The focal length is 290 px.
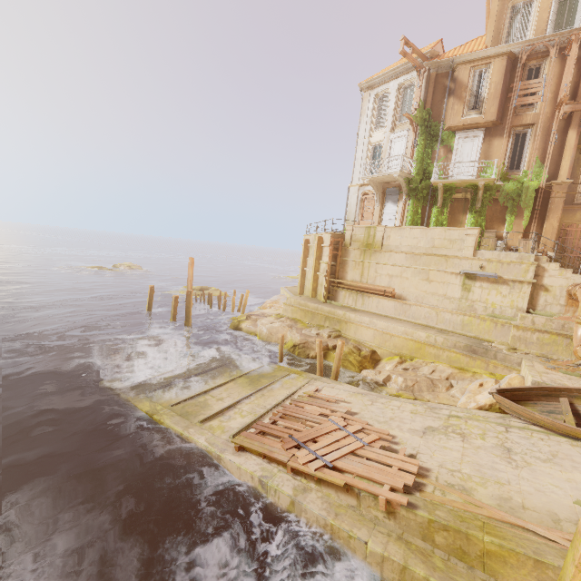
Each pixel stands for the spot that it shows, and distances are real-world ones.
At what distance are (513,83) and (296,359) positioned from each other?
22.2m

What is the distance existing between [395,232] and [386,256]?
1.55 metres

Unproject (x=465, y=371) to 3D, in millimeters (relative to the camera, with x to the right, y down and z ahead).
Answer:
(8102, 3767, 13469)

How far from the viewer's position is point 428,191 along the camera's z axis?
21141 millimetres

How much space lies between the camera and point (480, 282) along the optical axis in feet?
49.7

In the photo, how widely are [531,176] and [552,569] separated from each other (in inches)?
800

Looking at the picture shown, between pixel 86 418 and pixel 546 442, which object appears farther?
pixel 86 418

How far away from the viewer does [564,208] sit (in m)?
18.5

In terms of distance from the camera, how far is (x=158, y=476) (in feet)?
29.1

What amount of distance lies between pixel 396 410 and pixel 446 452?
270 centimetres

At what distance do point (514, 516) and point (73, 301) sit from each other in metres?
35.4

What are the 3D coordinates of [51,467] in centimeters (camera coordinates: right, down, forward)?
(-749, 553, 910)

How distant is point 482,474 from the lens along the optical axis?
7488 mm

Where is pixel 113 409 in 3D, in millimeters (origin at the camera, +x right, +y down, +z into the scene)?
(-7527, 5063, 12320)

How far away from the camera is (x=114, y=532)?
23.6 ft

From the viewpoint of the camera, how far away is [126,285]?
41.0 meters

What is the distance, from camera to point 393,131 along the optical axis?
23094mm

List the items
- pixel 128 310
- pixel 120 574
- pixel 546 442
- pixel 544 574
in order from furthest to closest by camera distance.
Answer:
pixel 128 310 > pixel 546 442 > pixel 120 574 > pixel 544 574

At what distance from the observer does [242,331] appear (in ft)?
71.0

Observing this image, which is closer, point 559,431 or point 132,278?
point 559,431

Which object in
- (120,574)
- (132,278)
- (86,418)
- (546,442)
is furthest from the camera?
(132,278)

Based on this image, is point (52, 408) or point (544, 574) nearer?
point (544, 574)

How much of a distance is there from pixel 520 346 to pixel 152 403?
16320mm
